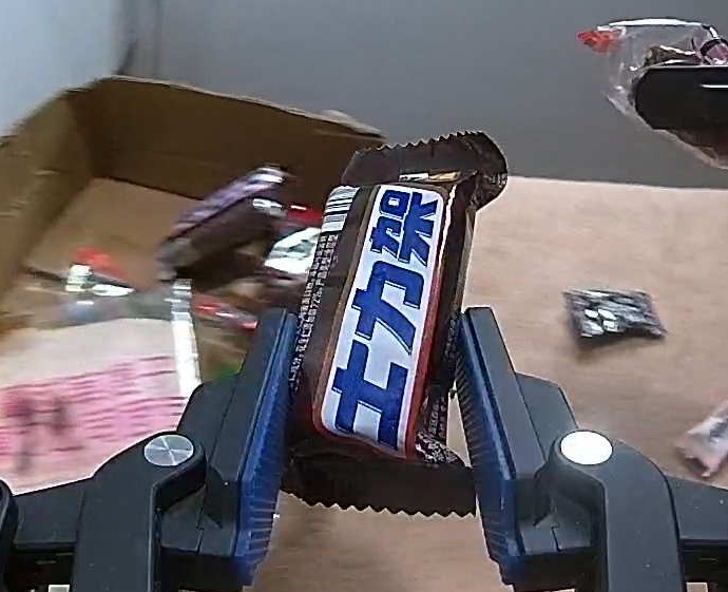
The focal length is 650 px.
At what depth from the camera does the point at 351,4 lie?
0.736m

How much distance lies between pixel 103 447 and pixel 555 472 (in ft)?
0.533

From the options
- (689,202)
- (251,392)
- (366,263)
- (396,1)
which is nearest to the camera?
(251,392)

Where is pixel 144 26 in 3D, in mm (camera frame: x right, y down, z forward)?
(-277, -323, 724)

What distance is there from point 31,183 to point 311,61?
1.849ft

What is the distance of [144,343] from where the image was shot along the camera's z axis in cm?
22.6

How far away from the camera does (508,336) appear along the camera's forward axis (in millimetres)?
313

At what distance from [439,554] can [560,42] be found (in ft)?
2.353

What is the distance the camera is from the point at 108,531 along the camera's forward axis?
0.070 metres

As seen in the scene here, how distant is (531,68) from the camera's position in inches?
31.29

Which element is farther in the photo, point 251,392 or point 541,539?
point 251,392

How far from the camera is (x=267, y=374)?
0.340ft

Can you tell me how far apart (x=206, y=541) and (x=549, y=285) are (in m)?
0.292

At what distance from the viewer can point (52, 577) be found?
73 mm

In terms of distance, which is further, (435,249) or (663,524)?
(435,249)

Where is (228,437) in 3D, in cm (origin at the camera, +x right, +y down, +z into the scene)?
(-1.9, 2.0, 8.9)

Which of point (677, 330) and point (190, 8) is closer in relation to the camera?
point (677, 330)

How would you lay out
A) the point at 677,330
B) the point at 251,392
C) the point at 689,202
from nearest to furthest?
the point at 251,392 < the point at 677,330 < the point at 689,202

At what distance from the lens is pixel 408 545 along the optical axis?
0.776 ft

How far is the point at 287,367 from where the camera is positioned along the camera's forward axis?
0.363 ft

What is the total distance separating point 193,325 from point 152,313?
0.65 inches

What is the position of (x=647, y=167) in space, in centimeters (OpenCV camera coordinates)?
(43.3, -18.3, 91.3)

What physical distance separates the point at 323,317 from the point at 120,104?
26.2cm
